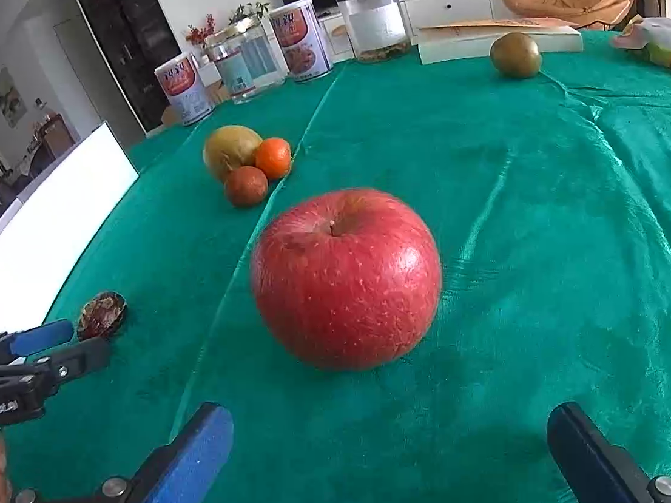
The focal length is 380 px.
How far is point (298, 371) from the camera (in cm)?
15.5
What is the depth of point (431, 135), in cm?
25.6
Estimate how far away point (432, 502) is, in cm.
10.8
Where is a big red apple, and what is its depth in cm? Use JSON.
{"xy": [346, 278], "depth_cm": 10.9}
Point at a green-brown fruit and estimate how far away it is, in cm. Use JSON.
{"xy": [515, 56], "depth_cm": 27.8}
